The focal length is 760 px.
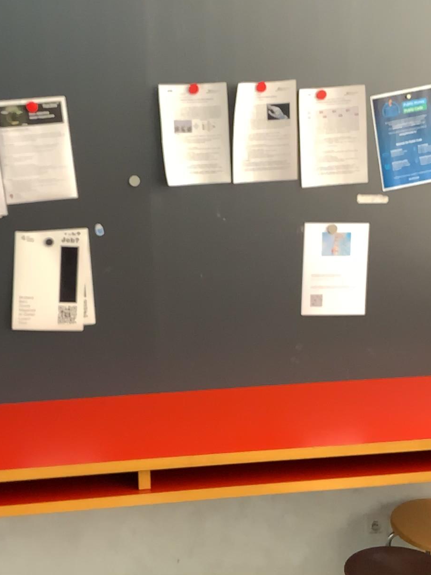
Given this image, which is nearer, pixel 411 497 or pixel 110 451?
pixel 110 451

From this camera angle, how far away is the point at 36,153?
225 centimetres

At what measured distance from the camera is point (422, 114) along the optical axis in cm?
238

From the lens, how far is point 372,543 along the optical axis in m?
2.68

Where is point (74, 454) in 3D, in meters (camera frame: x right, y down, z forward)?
(-0.36, 0.43, 1.98)

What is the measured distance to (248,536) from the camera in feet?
8.63

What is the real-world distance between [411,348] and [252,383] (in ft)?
1.77

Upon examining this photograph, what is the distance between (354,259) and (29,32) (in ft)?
3.97

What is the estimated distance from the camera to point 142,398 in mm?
2349

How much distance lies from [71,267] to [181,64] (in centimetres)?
69

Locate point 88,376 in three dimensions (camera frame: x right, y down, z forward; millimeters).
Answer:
(-393, 277, 2376)

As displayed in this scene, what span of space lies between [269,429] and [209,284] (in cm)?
51

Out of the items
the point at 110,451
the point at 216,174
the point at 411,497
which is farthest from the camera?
the point at 411,497

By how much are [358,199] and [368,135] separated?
7.9 inches

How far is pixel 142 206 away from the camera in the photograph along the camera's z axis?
7.62 feet

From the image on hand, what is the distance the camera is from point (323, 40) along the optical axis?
2318 mm

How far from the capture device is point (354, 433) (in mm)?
2101

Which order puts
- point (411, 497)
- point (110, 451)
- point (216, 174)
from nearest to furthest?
point (110, 451) → point (216, 174) → point (411, 497)

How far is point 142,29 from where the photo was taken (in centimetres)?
223

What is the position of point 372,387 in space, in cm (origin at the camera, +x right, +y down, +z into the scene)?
(49, 31, 242)

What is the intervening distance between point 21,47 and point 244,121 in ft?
2.26
